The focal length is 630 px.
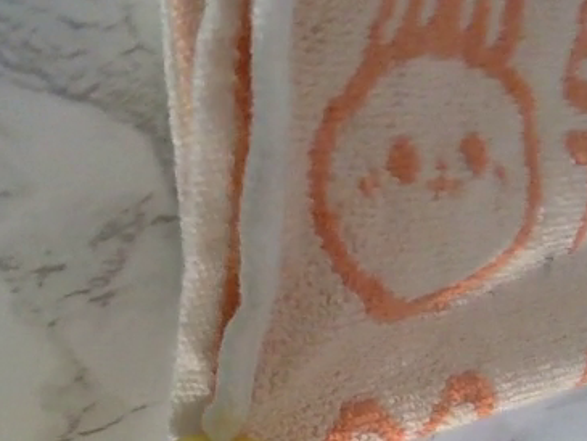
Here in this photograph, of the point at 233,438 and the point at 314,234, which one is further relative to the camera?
the point at 314,234

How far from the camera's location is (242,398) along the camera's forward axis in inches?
3.89

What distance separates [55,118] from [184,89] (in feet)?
0.066

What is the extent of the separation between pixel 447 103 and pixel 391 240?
0.028 meters

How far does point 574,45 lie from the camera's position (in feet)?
0.447

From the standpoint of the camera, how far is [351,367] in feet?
0.378

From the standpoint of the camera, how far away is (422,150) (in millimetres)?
121

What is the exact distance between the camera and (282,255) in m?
0.106

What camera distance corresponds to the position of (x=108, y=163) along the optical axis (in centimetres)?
9.3

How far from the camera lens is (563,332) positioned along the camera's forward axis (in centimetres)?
14.3

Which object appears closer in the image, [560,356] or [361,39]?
[361,39]

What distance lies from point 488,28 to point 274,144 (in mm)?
50

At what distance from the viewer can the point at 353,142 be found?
0.113 metres

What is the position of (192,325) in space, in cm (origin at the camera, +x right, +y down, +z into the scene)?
(-1.6, 1.7, 10.0)

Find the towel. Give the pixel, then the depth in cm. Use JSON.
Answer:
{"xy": [426, 184], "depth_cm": 12.2}

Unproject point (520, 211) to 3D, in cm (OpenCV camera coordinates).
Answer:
(4.5, -0.1, 13.4)

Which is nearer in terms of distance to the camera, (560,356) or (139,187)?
(139,187)
